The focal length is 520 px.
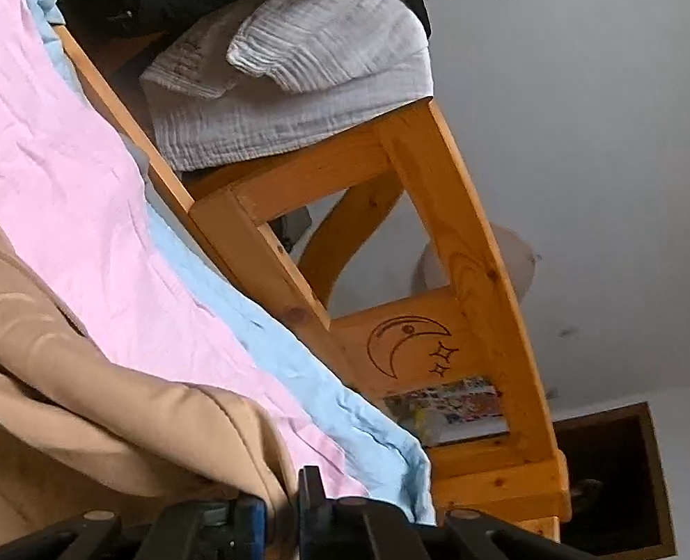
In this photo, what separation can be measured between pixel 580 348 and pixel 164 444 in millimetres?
2476

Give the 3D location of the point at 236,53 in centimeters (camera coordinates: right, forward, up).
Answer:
(-15.8, 74.0, 35.7)

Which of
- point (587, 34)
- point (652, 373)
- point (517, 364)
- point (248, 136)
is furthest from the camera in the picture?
point (652, 373)

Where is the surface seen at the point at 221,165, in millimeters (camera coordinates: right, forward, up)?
(-227, 944, 219)

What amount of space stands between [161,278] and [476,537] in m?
0.350

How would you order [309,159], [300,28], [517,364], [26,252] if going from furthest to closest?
[300,28]
[517,364]
[309,159]
[26,252]

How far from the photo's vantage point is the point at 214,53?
0.767 metres

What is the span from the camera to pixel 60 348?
0.395ft

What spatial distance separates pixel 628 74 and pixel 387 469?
1.599 m

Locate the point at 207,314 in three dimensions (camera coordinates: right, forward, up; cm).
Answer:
(-11.7, 43.1, -2.9)

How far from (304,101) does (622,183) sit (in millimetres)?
1442

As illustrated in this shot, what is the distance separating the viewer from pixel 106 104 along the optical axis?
1.340 feet

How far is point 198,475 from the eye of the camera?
11.6 centimetres

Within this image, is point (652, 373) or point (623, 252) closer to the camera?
point (623, 252)

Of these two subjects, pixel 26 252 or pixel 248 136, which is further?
pixel 248 136

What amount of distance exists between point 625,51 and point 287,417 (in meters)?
1.689

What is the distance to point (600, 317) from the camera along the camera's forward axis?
2148 mm

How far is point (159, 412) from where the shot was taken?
0.113 m

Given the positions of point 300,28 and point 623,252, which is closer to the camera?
point 300,28

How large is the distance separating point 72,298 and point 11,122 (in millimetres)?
127

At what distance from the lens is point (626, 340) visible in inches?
87.21

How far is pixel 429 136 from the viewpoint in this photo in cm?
44.2

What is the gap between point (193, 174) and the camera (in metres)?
0.939
